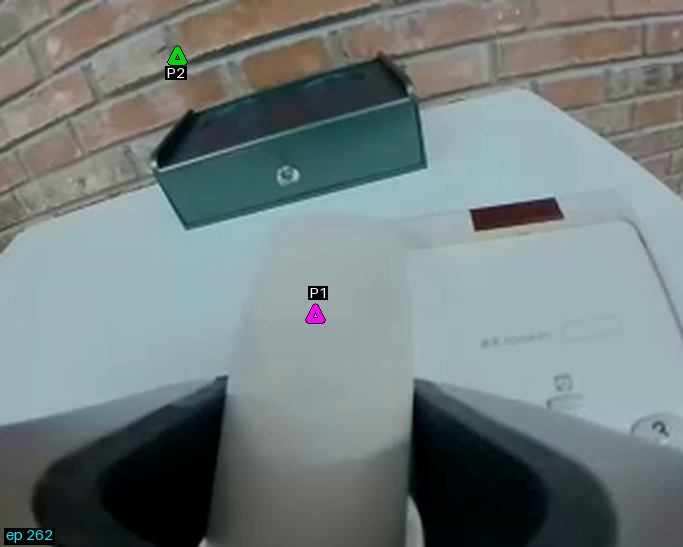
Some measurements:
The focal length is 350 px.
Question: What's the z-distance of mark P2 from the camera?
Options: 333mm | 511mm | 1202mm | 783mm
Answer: 333mm

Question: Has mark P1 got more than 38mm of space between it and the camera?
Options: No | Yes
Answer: Yes

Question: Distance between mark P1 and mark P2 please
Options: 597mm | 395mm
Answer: 395mm

